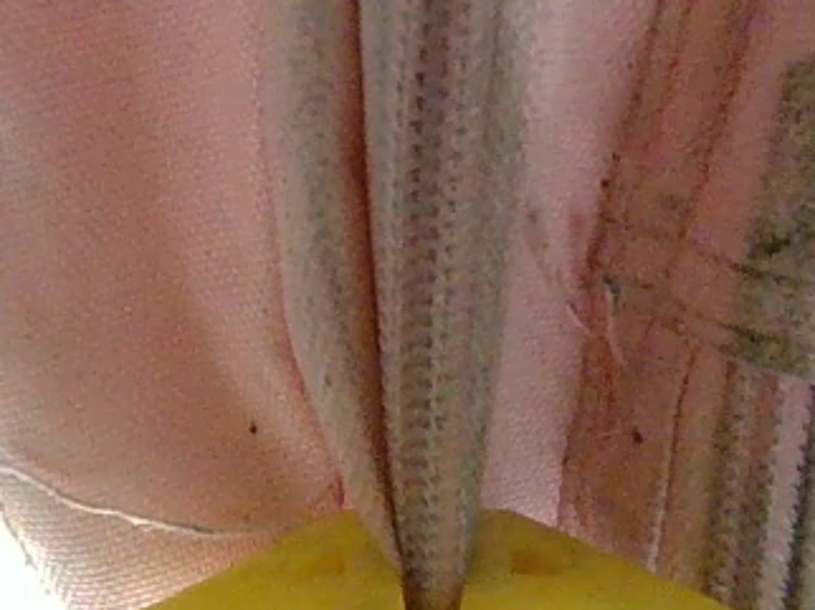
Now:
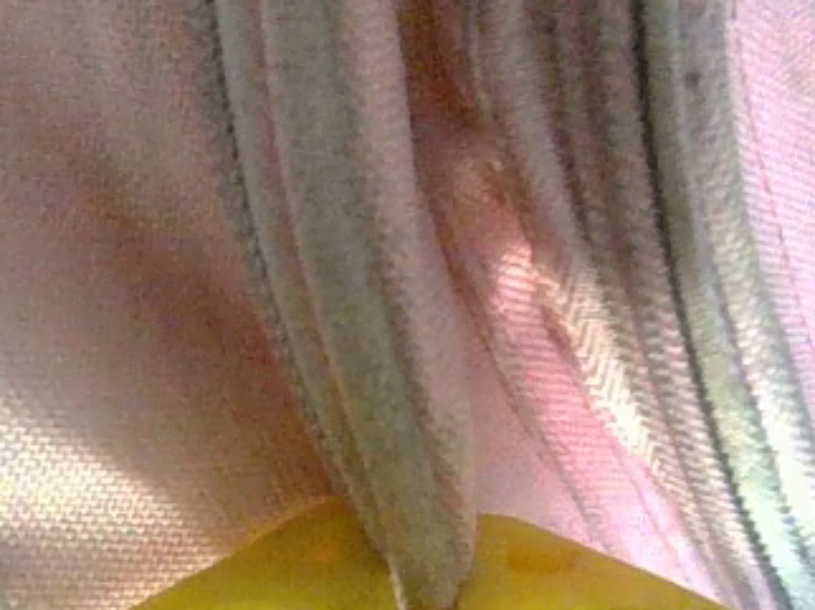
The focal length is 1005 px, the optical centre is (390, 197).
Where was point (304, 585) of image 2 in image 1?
on the gripper
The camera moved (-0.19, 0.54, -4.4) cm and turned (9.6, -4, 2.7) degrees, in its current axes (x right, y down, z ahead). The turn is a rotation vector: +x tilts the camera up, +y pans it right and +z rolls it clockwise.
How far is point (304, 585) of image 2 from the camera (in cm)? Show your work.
Same point in image 1: it moves with the camera, so can't triangulate
Estimated depth ≈ 7.4 cm
